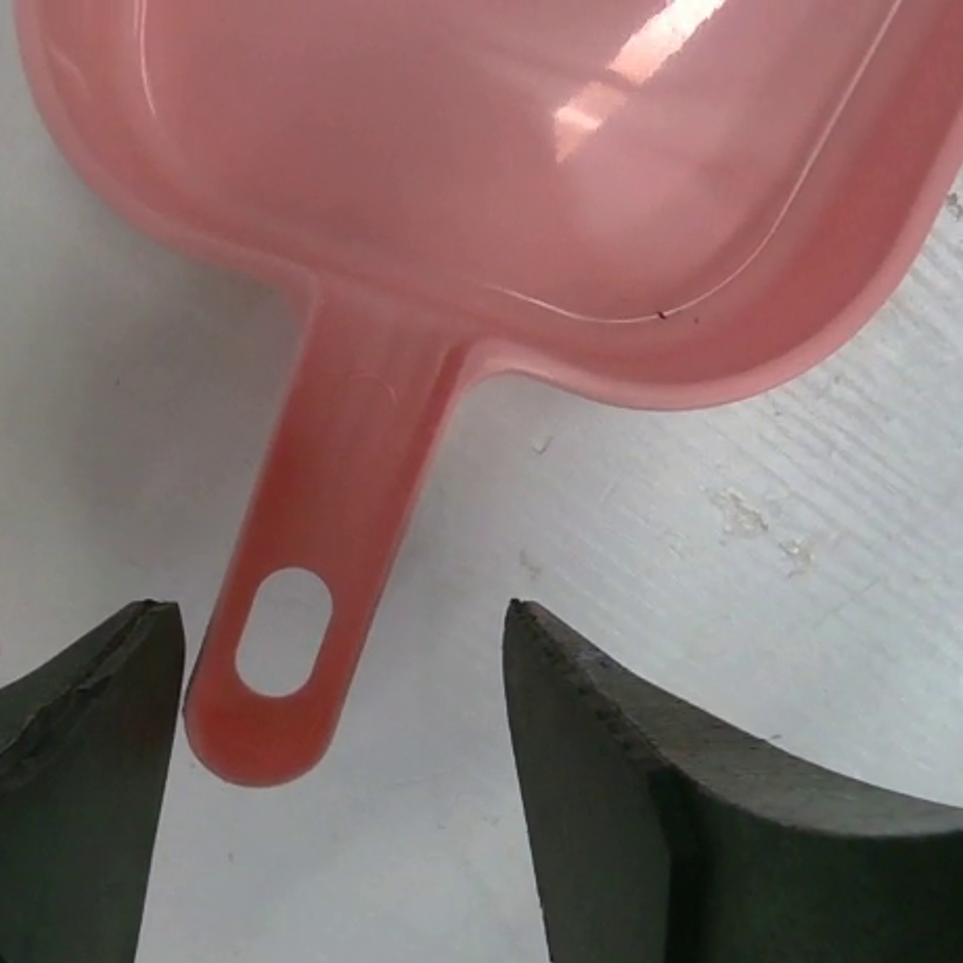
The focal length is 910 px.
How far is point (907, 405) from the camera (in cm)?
16.7
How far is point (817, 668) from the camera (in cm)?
18.7
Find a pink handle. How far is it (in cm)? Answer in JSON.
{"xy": [384, 365], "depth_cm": 15.1}
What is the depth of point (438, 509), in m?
0.185
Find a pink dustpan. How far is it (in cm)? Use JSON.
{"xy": [593, 193], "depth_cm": 16.1}
